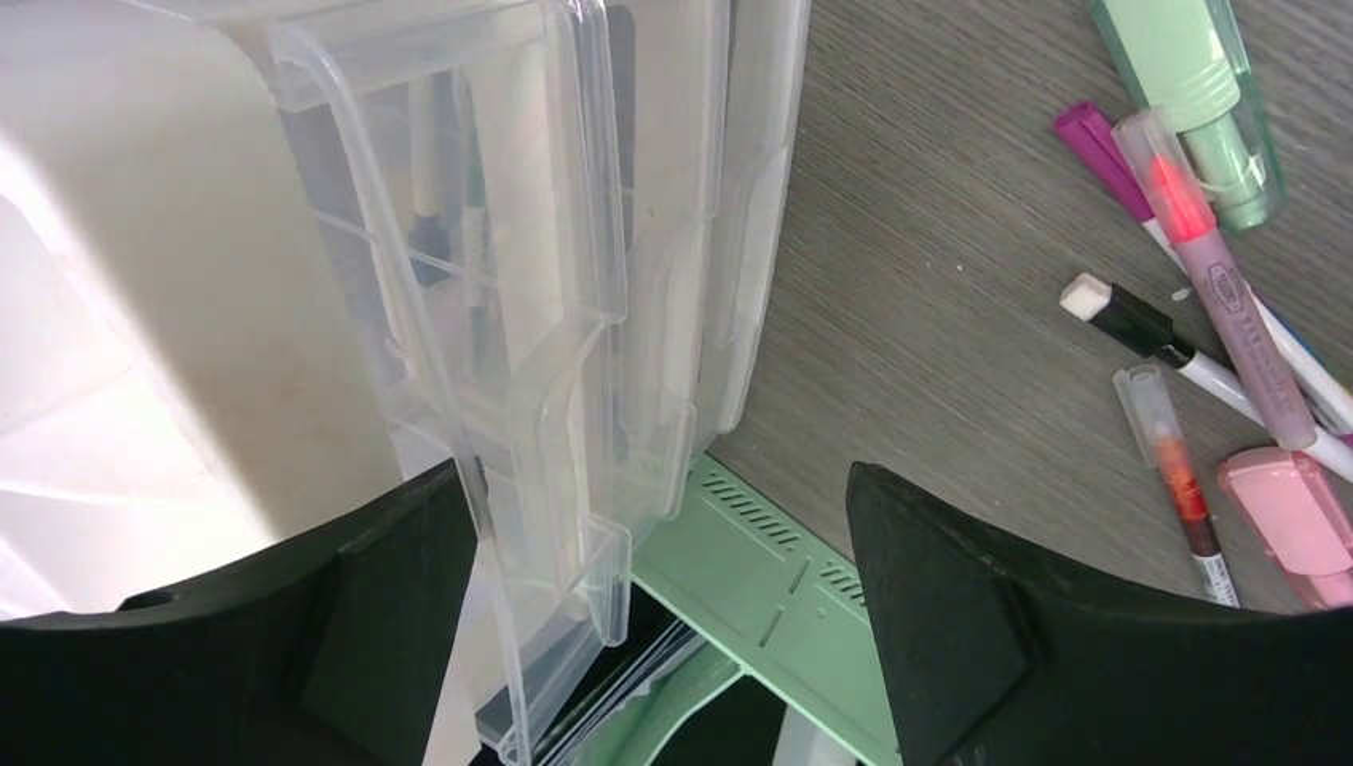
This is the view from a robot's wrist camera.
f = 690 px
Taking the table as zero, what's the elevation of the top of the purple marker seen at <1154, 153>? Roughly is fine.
around 2 cm
